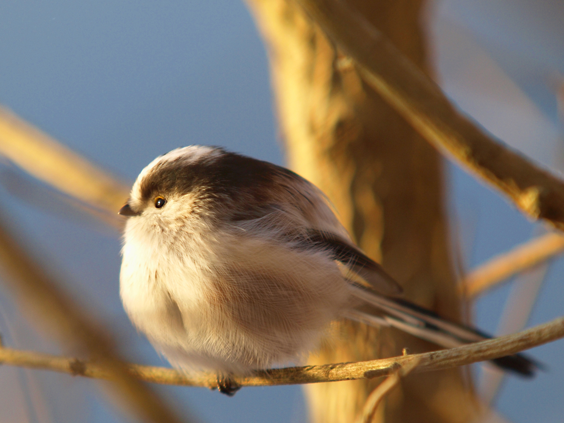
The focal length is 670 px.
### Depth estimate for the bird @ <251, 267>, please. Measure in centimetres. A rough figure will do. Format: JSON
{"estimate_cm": 16}

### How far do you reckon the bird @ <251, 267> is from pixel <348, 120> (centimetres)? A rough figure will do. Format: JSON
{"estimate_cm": 8}

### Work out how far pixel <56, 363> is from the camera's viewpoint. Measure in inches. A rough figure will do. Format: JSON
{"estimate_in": 6}

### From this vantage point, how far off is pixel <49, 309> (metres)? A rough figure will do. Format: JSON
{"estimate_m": 0.12}

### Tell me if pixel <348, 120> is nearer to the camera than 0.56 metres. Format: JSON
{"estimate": true}

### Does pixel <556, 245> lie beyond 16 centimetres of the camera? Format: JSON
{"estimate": true}

